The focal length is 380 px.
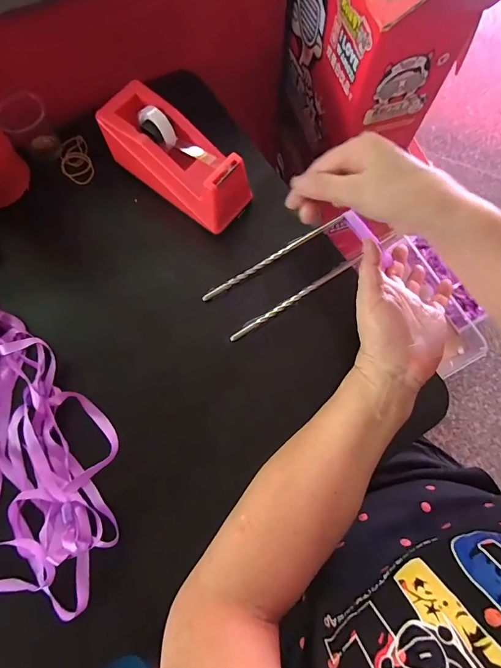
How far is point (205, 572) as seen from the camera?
0.259 m

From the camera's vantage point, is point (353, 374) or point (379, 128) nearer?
point (353, 374)

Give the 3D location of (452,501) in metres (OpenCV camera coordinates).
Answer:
(0.207, 0.172, 0.386)

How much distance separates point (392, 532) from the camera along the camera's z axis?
359mm

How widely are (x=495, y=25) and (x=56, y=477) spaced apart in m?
2.385

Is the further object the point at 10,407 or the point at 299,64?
the point at 299,64

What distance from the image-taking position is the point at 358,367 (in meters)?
0.318

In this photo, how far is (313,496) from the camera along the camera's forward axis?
0.275 meters

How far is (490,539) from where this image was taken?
0.249 meters

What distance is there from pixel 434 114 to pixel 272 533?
5.488 ft

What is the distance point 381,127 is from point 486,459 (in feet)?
3.309

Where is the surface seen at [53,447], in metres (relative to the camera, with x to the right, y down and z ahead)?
(-0.174, 0.100, 0.332)

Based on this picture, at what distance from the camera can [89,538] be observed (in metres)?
0.313

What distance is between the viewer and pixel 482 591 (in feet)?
0.752

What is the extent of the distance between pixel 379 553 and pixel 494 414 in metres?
0.983

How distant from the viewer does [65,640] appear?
0.311 metres

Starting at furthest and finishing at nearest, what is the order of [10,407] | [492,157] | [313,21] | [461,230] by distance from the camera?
[492,157], [313,21], [10,407], [461,230]

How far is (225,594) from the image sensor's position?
9.69 inches

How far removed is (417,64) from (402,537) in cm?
45.7

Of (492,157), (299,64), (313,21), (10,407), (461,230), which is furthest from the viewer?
(492,157)

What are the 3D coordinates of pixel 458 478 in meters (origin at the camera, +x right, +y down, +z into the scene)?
(0.256, 0.178, 0.463)

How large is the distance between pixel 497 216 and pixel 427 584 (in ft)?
0.825

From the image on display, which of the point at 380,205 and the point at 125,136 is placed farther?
the point at 125,136
